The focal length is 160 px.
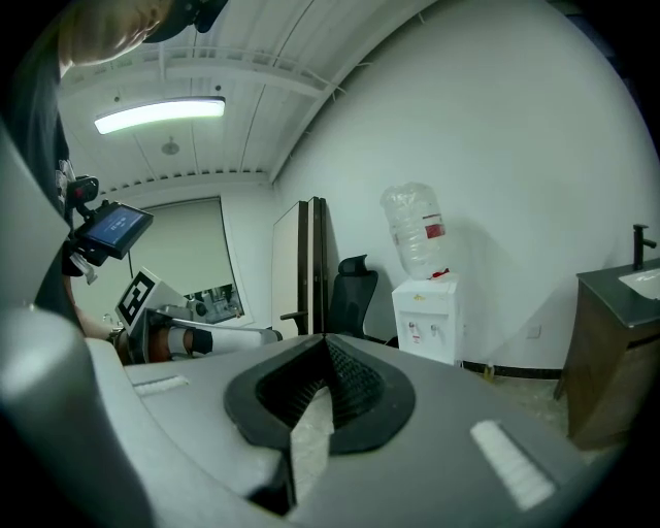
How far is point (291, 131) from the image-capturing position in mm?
1852

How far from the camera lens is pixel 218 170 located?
7.031 feet

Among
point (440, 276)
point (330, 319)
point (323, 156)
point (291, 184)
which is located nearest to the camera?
point (440, 276)

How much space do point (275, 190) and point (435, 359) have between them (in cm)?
337.0

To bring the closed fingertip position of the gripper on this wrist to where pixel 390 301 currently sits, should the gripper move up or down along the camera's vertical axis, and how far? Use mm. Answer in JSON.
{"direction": "down", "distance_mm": 329}

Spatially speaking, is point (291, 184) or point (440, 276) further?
point (291, 184)

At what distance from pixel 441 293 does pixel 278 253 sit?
1888 millimetres

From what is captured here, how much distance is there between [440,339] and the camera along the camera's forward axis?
562 millimetres

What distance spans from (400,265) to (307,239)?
97.1 cm

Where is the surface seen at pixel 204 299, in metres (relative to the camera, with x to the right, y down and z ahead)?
(-1.881, 0.656, 2.044)

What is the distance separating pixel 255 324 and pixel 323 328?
1.45 meters

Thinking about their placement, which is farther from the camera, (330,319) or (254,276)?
(254,276)

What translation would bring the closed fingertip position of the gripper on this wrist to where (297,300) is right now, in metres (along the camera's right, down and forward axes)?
(-0.265, 0.373, 1.399)

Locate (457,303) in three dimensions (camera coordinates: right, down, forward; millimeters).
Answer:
(584, 203, 551)

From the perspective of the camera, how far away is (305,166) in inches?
81.07

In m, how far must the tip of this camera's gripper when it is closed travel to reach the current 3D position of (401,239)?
0.74

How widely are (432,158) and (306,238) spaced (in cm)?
133.9

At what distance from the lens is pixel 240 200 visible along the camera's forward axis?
8.254ft

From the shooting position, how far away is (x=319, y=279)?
158.9 cm

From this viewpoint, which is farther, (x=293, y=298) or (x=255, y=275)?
(x=255, y=275)

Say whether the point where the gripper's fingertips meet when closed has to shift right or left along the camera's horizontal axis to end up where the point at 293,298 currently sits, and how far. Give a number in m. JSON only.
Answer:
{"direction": "left", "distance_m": 0.322}

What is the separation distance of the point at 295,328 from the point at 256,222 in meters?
2.00

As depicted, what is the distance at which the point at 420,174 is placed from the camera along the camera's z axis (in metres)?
0.92

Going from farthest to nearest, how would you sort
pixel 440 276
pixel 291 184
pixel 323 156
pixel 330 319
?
pixel 291 184
pixel 323 156
pixel 330 319
pixel 440 276

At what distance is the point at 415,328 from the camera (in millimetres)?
659

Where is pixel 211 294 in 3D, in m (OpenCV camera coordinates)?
(-1.785, 0.581, 2.118)

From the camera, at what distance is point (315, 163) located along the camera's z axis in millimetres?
1883
